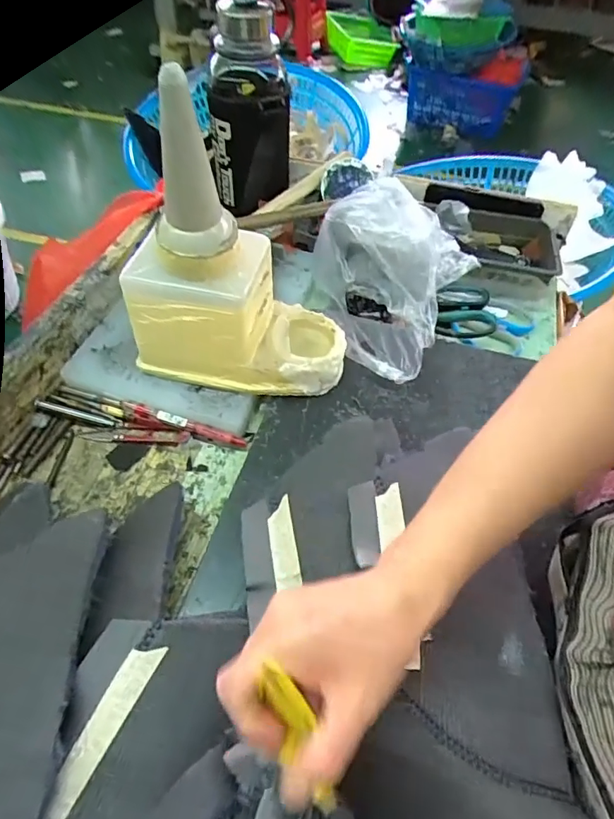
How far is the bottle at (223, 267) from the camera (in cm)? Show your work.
Endpoints: (158, 82), (340, 380)
Real span: about 31.8 cm
Span in pixels = sqrt((340 - 158)^2 + (380 - 82)^2) = 349 px
Focal length: about 500 px
Depth = focal length * real span / span in pixels = 500 * 31.8 / 349 = 45.6 cm
